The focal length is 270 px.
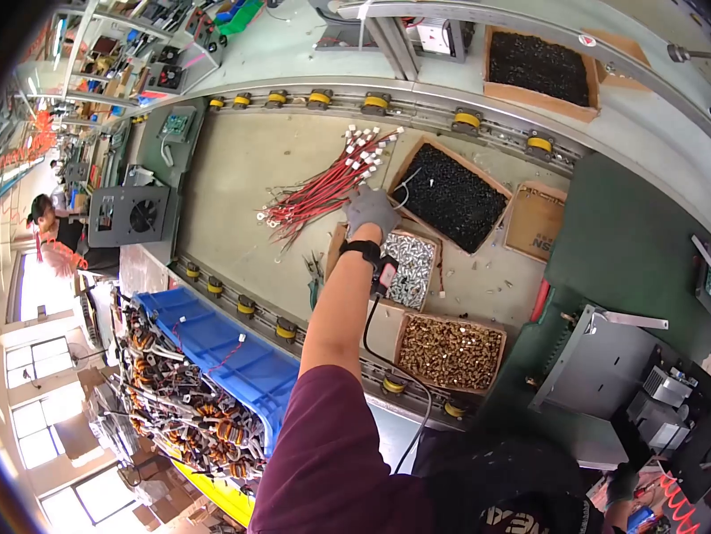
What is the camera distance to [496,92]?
35.0 centimetres

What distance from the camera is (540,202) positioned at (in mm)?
433

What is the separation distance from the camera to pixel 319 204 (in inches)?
24.43

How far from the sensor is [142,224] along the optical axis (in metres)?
0.727

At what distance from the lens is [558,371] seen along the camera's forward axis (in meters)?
0.323

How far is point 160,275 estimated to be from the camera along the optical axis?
858 mm

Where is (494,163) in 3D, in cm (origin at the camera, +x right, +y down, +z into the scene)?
(26.6, -20.4, 45.4)

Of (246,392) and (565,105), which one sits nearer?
(565,105)

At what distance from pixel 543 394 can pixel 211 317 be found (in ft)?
2.674

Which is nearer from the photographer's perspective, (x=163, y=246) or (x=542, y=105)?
(x=542, y=105)

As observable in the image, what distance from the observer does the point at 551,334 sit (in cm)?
38.3

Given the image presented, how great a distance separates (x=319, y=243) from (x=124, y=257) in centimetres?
126.6

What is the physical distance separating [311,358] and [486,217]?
397mm

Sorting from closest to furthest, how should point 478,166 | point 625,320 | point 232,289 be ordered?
point 625,320, point 478,166, point 232,289

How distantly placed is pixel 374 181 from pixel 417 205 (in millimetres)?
113

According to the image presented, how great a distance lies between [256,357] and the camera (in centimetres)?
57.7

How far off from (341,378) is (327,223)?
0.429 metres

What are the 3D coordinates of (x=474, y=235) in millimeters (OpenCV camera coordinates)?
(226, -61, 486)

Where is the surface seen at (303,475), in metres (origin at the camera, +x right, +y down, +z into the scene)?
(-0.037, 0.135, 0.139)

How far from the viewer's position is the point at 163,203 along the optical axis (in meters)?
0.777

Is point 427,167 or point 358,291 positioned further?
point 427,167

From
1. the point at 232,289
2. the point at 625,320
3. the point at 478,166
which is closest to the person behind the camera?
the point at 625,320

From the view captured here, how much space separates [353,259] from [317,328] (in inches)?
4.70
